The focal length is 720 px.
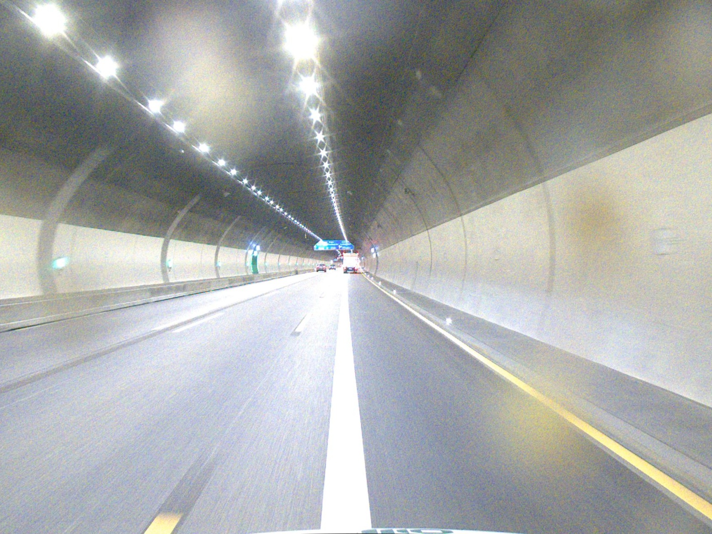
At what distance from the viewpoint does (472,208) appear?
2196cm

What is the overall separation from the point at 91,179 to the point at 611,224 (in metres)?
26.2

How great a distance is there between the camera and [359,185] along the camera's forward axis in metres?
48.9

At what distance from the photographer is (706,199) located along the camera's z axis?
818cm

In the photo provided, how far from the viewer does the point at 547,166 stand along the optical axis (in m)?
13.7

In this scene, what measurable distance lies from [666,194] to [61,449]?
753 cm

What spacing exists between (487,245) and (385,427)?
46.7 ft

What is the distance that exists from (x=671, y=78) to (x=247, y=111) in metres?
26.6

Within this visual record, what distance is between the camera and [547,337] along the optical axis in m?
13.6

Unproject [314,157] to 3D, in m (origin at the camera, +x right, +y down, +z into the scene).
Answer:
(-2.58, -6.54, 44.83)

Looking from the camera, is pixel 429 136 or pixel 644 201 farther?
pixel 429 136

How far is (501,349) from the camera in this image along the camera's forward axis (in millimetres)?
12549

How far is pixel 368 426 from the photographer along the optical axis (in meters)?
6.92

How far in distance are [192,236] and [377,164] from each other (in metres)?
27.0

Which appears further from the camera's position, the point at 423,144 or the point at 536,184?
the point at 423,144

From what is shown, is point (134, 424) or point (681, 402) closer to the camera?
point (134, 424)

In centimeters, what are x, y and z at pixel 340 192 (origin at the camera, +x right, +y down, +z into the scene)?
(-137, -614, 6232)

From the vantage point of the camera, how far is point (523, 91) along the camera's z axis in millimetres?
12826

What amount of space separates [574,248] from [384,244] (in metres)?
58.3

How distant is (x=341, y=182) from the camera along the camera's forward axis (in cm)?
5363

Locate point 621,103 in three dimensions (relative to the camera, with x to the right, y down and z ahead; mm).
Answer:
(3606, -2110, 9733)

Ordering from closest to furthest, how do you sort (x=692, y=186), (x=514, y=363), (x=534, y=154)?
1. (x=692, y=186)
2. (x=514, y=363)
3. (x=534, y=154)

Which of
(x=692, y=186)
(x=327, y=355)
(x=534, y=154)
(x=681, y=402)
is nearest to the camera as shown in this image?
(x=681, y=402)
